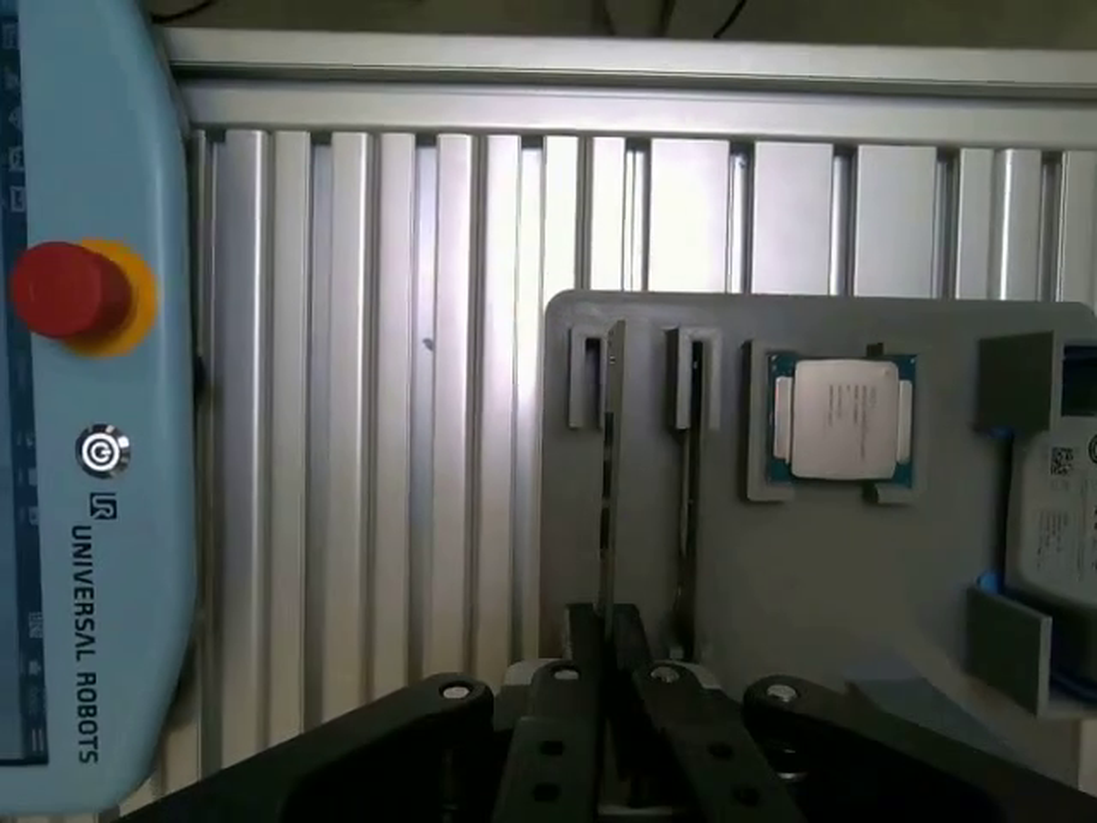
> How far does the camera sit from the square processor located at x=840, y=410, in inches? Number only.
9.3
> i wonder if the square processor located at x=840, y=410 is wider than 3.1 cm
Yes.
